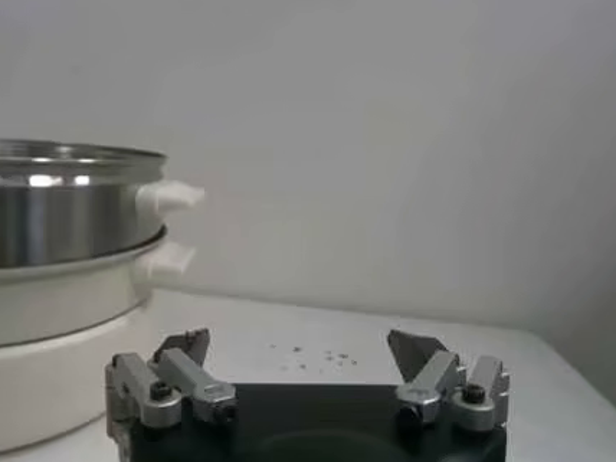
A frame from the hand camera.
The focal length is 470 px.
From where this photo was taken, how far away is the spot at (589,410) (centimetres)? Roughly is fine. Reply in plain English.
I'd say 51 centimeters.
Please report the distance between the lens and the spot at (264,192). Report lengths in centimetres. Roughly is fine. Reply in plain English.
Its depth is about 70 centimeters.
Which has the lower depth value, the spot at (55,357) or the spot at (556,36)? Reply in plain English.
The spot at (55,357) is in front.
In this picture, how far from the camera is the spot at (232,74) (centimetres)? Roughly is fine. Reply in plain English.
Its depth is about 67 centimeters.
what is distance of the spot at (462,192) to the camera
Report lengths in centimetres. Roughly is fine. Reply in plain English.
Roughly 69 centimeters.
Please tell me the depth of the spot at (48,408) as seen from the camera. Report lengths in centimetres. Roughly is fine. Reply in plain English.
About 34 centimeters from the camera.
